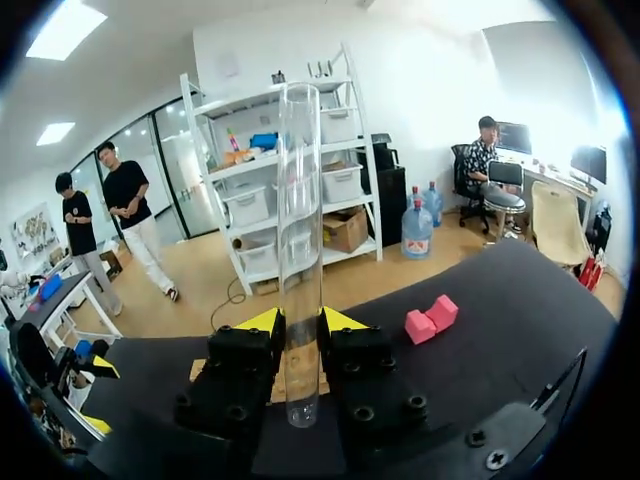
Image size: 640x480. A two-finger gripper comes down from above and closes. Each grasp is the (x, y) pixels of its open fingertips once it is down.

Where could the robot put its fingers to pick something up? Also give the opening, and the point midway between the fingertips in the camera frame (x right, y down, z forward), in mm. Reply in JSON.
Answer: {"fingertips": [[422, 309], [440, 338]], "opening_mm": 71, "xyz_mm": [204, 150, 280]}

